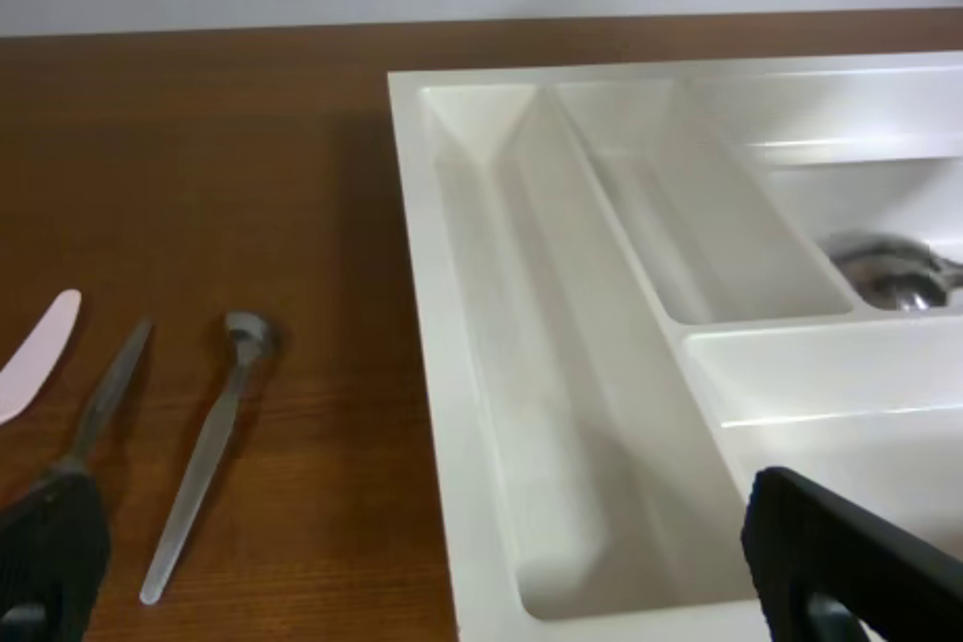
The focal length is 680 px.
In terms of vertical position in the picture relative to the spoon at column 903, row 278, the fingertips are further down.
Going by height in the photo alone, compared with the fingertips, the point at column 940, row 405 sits higher.
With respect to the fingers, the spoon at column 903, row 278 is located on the right.
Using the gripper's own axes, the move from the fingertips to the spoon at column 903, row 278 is 0.230 m to the right, 0.076 m down and 0.222 m forward.
